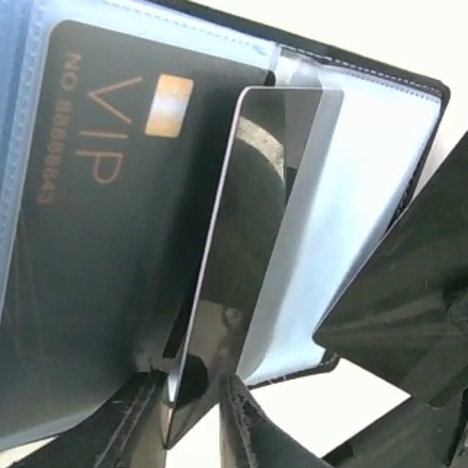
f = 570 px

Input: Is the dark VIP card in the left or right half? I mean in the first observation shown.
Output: Left.
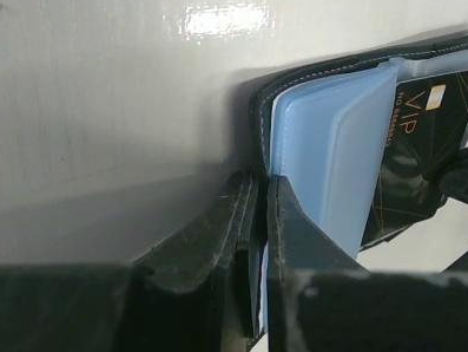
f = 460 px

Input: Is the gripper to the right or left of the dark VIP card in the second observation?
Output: Left.
